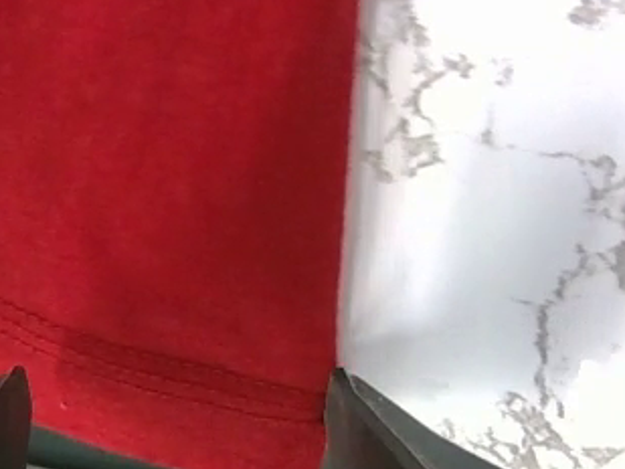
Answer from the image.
1. Tell me the distance from the viewpoint to the spot at (239,308). Use centimeters. Just the number.
14.4
2. Find the depth of the spot at (245,435). Use centimeters. Just the number.
15.3
3. What is the depth value of the spot at (195,217)? Use centimeters. Just the number.
14.0
4. What distance separates the spot at (195,217) from the spot at (197,368)? Use centimeters. Just the number.
3.1
5. Camera-to-spot at (249,407) range? Use centimeters. Just the number.
15.1
6. For this image, determine the depth of the spot at (294,237). Use centimeters. Just the number.
14.0
7. Guess how far the spot at (261,166) is from the lens. Use centimeters. Just the number.
13.6
